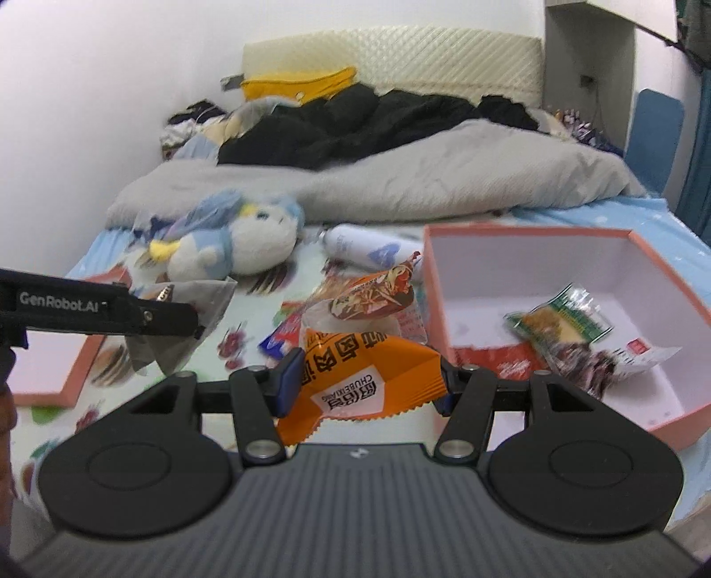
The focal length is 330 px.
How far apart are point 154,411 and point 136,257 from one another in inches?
28.64

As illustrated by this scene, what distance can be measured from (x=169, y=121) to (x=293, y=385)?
2.108 m

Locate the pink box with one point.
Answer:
[667, 267]

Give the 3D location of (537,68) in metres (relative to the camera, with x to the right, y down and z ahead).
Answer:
(1.078, -1.269, 1.511)

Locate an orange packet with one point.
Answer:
(356, 378)

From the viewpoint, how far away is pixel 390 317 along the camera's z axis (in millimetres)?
135

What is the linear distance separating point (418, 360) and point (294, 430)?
0.189 feet

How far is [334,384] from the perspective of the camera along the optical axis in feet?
0.394

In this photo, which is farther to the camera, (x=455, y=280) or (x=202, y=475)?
(x=455, y=280)

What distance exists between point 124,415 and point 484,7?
2243 millimetres

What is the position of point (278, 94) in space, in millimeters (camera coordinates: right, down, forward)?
(-459, -1015, 1607)

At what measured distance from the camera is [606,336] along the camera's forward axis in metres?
0.364

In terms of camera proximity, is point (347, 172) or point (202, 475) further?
point (347, 172)

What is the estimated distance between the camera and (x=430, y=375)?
107 millimetres

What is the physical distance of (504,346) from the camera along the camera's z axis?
368 millimetres

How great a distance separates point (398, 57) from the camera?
1579mm

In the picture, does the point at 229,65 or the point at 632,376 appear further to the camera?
the point at 229,65

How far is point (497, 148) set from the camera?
2.412ft

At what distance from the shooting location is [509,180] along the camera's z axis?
605mm
